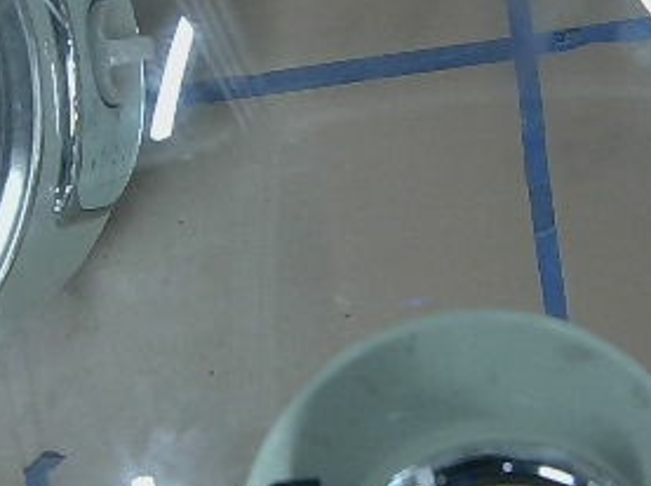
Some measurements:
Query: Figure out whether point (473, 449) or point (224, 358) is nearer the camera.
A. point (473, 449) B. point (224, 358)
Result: A
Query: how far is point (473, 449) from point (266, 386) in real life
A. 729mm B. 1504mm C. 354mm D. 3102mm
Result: C
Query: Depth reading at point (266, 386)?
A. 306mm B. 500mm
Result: B
